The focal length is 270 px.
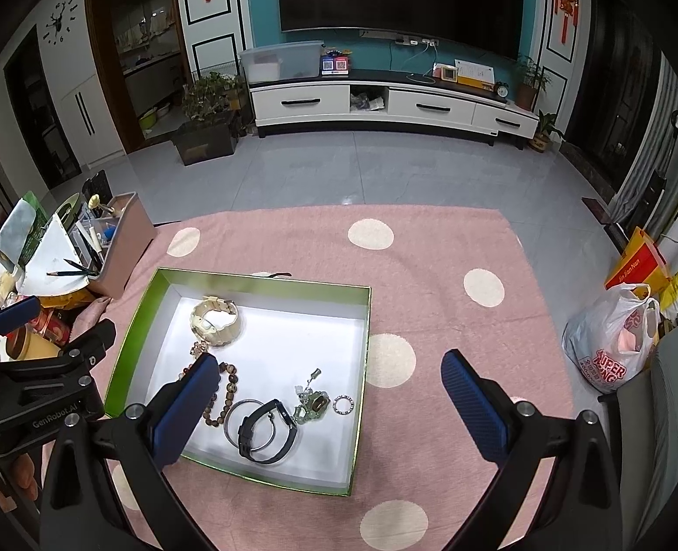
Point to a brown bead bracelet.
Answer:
(224, 399)

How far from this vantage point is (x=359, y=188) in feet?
4.041

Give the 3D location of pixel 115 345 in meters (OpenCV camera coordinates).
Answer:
(-0.349, 0.110, 0.302)

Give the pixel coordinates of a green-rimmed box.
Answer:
(360, 369)

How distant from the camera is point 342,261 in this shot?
39.3 centimetres

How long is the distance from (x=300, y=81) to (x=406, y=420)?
1.667 m

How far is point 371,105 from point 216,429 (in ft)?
5.899

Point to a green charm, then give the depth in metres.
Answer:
[312, 404], 0.266 metres

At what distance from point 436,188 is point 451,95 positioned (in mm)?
743

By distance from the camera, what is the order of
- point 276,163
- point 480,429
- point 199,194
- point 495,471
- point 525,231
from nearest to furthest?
point 480,429 < point 495,471 < point 525,231 < point 199,194 < point 276,163

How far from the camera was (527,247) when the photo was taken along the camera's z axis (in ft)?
3.347

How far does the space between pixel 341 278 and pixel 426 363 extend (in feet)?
0.534

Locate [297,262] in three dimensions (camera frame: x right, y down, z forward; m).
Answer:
(-0.061, -0.019, 0.394)

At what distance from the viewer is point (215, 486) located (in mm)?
208

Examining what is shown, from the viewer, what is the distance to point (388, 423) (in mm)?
261

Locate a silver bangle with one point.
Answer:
(227,420)

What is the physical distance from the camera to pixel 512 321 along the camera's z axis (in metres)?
0.329

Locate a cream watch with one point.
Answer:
(216,321)

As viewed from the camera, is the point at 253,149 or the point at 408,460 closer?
the point at 408,460

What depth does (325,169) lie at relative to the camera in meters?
1.334

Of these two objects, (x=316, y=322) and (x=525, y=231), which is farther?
(x=525, y=231)

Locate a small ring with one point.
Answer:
(344, 404)

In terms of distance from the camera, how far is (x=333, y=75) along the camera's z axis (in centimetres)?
130.9
